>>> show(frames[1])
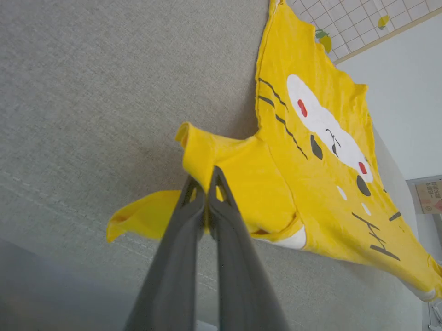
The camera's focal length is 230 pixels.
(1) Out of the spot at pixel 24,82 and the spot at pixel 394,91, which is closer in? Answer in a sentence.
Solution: I'd say the spot at pixel 24,82.
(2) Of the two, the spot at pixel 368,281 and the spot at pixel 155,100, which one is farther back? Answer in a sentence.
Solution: The spot at pixel 368,281 is further away.
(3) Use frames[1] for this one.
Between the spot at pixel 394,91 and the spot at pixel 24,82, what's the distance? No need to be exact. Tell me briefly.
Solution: 59 inches
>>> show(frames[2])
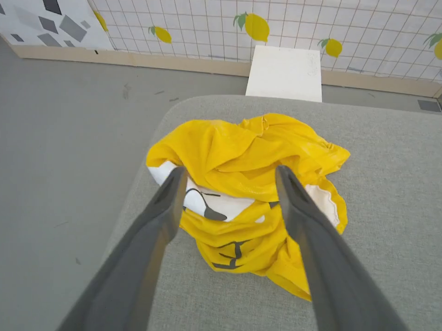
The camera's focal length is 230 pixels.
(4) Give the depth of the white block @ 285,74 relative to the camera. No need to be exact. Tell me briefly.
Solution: Roughly 27 inches from the viewpoint.
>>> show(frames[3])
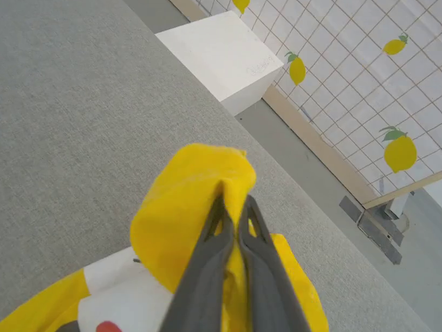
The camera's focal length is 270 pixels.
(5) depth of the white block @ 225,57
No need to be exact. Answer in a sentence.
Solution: The camera is 27 inches from the white block @ 225,57.
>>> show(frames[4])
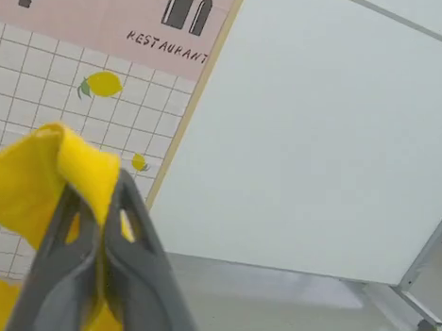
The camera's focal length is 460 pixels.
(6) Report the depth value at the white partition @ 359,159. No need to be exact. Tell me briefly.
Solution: 58 inches or so.
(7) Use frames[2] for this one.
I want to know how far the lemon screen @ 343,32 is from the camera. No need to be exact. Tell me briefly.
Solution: About 26 inches from the camera.
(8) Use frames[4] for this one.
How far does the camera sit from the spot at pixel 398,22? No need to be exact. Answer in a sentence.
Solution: I'd estimate 52 inches.
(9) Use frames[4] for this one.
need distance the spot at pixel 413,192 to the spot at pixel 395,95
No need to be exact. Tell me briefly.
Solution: Best guess: 15 inches.
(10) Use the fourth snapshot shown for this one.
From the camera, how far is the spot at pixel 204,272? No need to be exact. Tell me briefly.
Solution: About 59 inches.
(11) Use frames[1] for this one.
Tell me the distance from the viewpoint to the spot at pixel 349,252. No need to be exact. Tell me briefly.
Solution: 9 inches or so.
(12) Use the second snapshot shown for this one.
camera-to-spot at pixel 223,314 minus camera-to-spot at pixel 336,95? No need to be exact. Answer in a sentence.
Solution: That's about -24 inches.
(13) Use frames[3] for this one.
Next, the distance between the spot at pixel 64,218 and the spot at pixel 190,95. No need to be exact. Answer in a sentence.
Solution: I get 7 inches.
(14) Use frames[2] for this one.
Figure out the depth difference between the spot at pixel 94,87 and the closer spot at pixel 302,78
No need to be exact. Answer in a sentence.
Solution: The spot at pixel 94,87 is 10 inches farther back.
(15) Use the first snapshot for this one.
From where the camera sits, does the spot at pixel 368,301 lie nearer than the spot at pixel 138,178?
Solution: No.
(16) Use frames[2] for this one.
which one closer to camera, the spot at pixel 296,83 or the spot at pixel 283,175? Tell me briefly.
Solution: the spot at pixel 283,175
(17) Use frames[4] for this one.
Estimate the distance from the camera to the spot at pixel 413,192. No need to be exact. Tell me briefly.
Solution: 65 inches from the camera.
